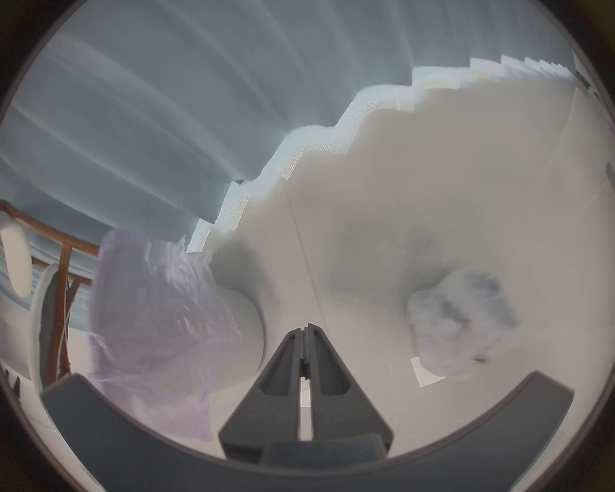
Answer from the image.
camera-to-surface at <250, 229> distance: 34 centimetres.
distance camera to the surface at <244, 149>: 30 centimetres.
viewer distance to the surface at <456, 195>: 16 centimetres.
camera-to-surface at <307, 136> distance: 34 centimetres.
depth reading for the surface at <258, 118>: 29 centimetres.
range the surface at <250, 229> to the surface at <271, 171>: 15 centimetres.
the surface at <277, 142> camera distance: 35 centimetres.
